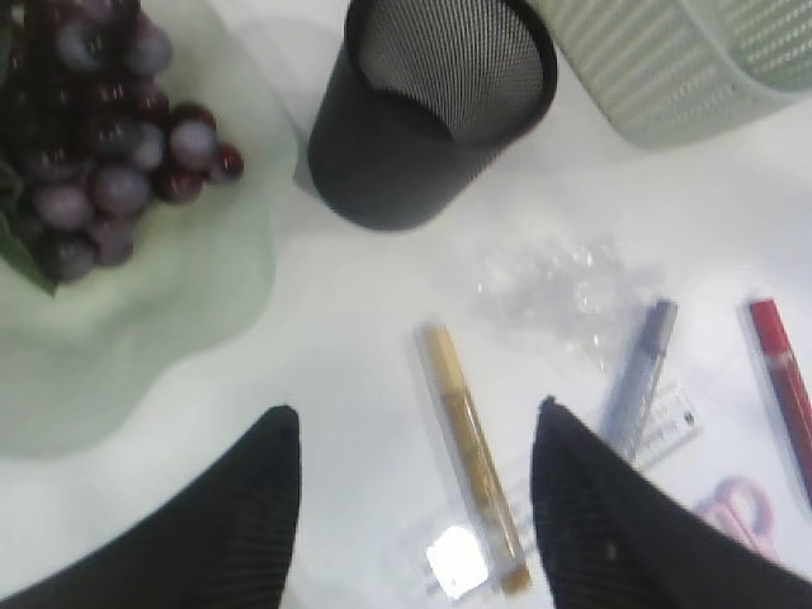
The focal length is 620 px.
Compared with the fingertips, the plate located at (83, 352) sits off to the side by 5.2 inches to the left.
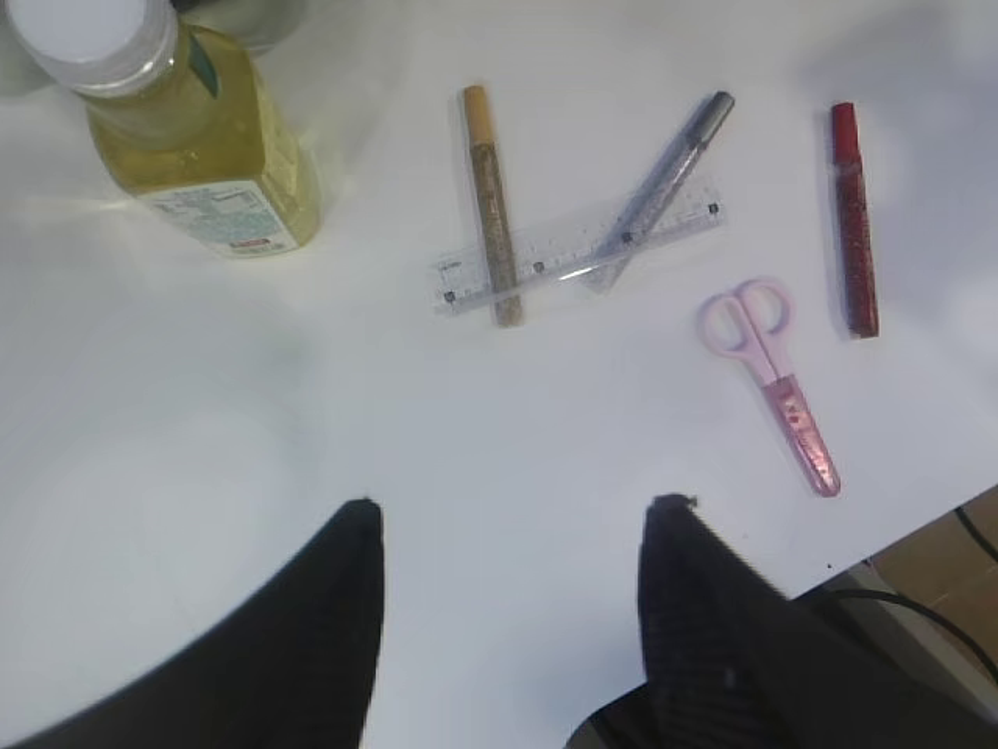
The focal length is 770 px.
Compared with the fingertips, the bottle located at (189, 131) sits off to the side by 4.2 inches to the left.
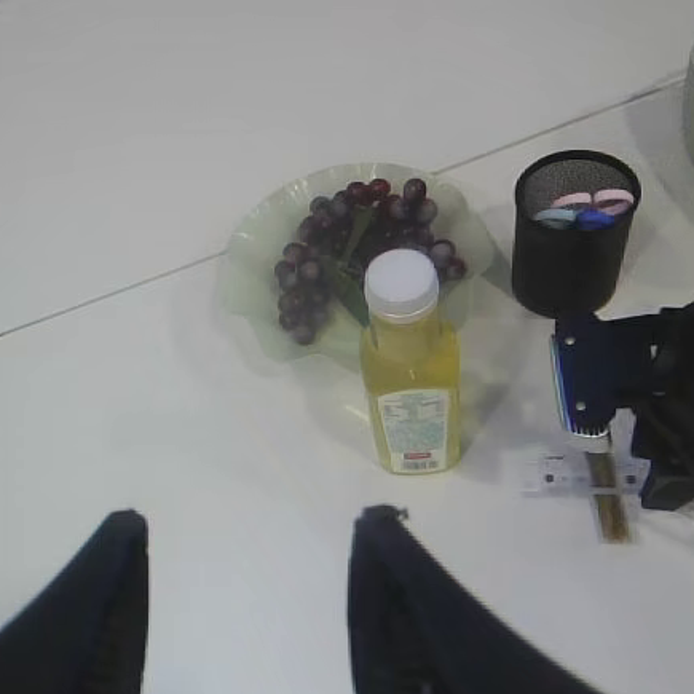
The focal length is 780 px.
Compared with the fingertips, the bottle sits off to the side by 3.9 inches to the right.
